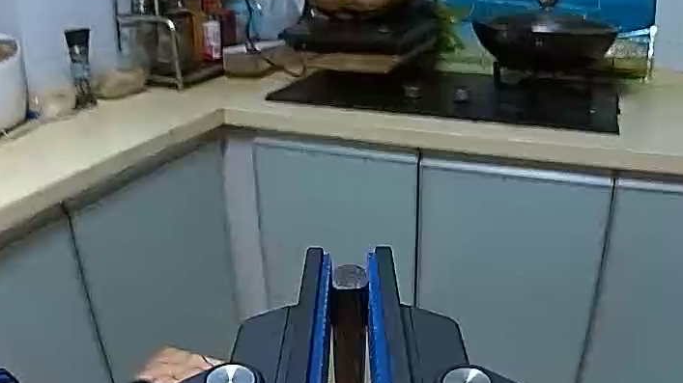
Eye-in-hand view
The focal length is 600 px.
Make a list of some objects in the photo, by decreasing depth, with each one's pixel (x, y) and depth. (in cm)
1. black pepper grinder: [77, 41], 121.6 cm
2. black gas stove: [568, 102], 119.1 cm

